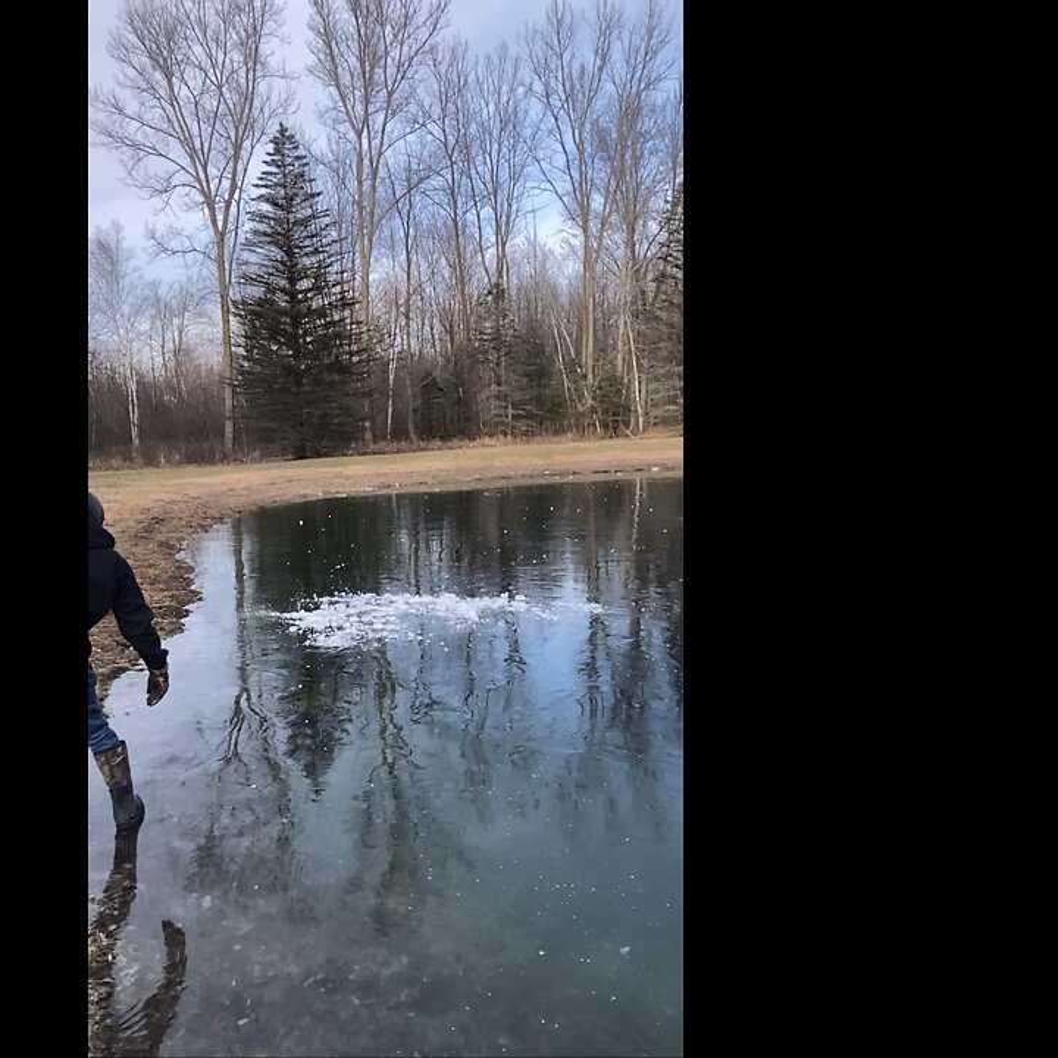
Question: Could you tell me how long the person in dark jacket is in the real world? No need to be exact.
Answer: 1.5m

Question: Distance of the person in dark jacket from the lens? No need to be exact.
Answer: 4.7m

